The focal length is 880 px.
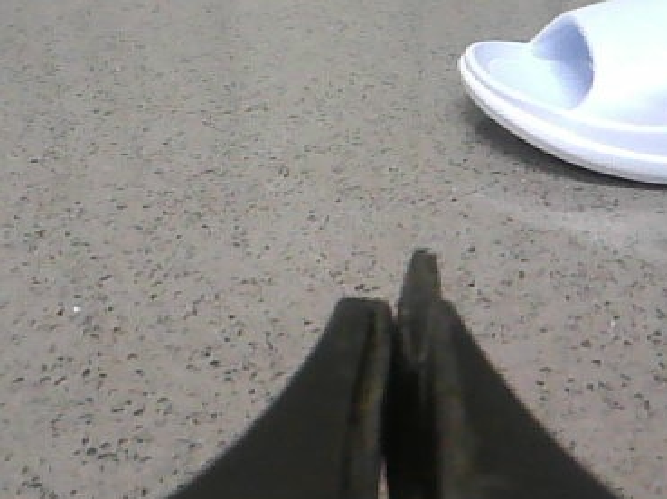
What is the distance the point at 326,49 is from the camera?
45.8 cm

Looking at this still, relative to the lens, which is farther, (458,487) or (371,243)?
(371,243)

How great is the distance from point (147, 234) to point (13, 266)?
1.62 inches

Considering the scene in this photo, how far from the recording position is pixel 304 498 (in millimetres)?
73

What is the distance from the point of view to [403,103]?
39.1 centimetres

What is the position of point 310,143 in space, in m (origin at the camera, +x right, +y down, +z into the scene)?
(-0.010, -0.043, 0.359)

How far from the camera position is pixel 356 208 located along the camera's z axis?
0.31 metres

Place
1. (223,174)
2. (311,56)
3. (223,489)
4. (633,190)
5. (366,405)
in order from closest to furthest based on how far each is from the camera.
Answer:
(223,489) < (366,405) < (633,190) < (223,174) < (311,56)

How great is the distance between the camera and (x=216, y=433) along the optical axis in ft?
0.73

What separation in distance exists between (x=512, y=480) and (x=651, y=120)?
0.856 ft

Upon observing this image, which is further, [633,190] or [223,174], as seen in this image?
[223,174]

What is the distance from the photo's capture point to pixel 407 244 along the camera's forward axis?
0.29 m

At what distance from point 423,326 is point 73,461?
134 millimetres

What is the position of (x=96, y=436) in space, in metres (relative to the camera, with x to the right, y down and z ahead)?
(-0.056, 0.044, 0.223)

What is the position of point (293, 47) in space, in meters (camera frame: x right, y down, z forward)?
(-0.021, -0.105, 0.459)

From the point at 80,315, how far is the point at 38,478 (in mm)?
61

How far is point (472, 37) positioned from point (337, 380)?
400mm

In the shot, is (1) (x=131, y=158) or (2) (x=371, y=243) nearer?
(2) (x=371, y=243)

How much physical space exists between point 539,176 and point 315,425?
0.26 meters

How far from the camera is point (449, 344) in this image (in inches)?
4.15

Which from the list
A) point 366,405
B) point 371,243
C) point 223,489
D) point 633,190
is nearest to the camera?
point 223,489

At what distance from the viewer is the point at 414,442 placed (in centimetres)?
10.4

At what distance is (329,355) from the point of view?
0.344 ft
